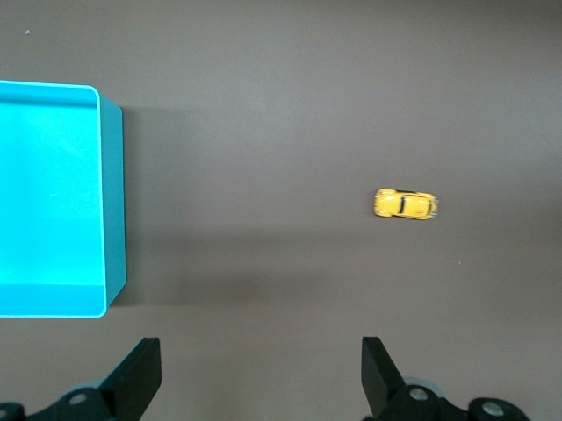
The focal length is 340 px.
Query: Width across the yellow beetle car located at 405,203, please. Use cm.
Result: Roughly 4.3 cm.
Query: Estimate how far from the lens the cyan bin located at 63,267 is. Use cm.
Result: Roughly 56.2 cm.
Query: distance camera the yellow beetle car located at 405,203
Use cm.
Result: Roughly 55.4 cm.
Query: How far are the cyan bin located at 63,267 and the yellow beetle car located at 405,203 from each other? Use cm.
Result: Roughly 57.4 cm.
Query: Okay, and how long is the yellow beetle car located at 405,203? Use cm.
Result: Roughly 10.4 cm.
